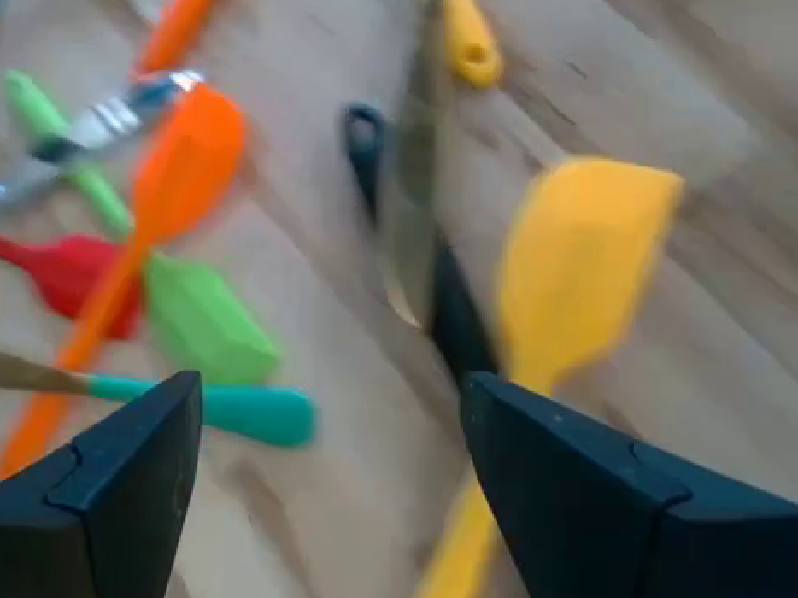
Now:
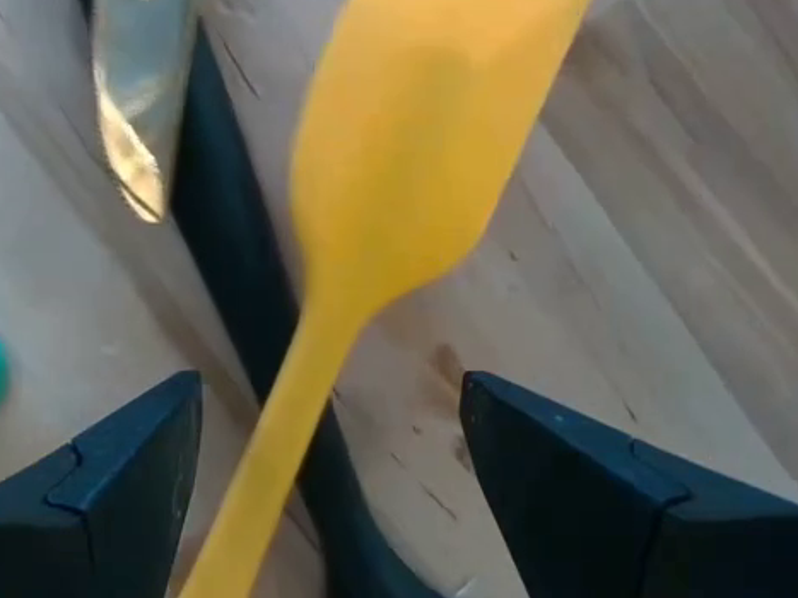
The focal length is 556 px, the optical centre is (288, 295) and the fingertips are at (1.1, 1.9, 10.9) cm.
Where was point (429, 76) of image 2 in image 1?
[580, 237]
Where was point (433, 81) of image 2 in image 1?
[582, 240]
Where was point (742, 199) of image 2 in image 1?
out of view
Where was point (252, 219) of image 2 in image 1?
[474, 328]
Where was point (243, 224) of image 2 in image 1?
[469, 331]
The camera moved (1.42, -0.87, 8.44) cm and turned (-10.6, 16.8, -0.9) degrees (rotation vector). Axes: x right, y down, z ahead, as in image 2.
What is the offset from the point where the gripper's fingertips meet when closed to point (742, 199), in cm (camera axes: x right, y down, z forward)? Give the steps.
Same point in image 1: out of view, so can't triangulate
Depth ≈ 11.6 cm
Right of the camera = (x − centre x) × depth / focal length = (742 − 288) × 11.6 / 556 = 9.5 cm
Down from the camera = (y − centre y) × depth / focal length = (199 − 295) × 11.6 / 556 = -2.0 cm
From the fingertips = (right, down, depth) − fingertips = (9.5, -2.0, 11.6) − (1.1, 1.9, 10.9) = (8.4, -3.9, 0.7) cm
Between the fingers? no
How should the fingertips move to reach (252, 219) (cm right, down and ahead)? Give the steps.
Same point in image 1: (474, 328)
Lens distortion: small
Without the rotation = (474, 328) rotated by (10.6, -16.8, 0.9) degrees = (305, 226)
Parallax in x = 305 − 252 = 53 px
Pixels from centre = 305 − 288 = 17 px
Depth = (focal length × move right − pixels from centre × move ahead) / parallax = (556 × 1.42 − 17 × 8.44) / 53 = (789.52 − 143.48) / 53 = 646.04 / 53 = 12.2 cm
Right of the camera = (x − centre x) × depth / focal length = (252 − 288) × 12.2 / 556 = -0.8 cm
Down from the camera = (y − centre y) × depth / focal length = (219 − 295) × 12.2 / 556 = -1.7 cm
From the fingertips = (right, down, depth) − fingertips = (-0.8, -1.7, 12.2) − (1.1, 1.9, 10.9) = (-1.9, -3.6, 1.3) cm
Between the fingers? no
